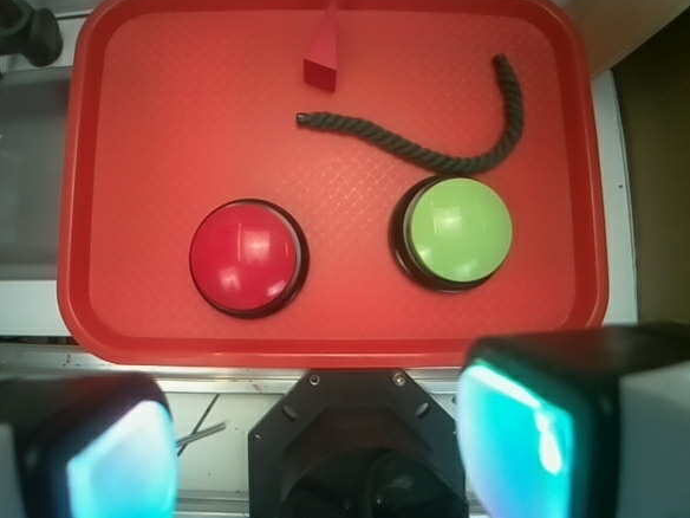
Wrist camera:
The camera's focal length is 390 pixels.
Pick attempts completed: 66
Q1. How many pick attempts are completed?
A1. 66 pick attempts

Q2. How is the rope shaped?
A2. The rope lies in a curve, bending up like a hook at its right end.

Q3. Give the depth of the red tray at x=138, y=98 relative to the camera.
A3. Approximately 29.3 centimetres.

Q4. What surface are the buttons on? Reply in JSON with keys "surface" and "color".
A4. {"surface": "tray", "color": "red"}

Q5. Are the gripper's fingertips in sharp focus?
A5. No, the fingertips at the bottom of the photo look blurry.

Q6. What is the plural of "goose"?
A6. Geese

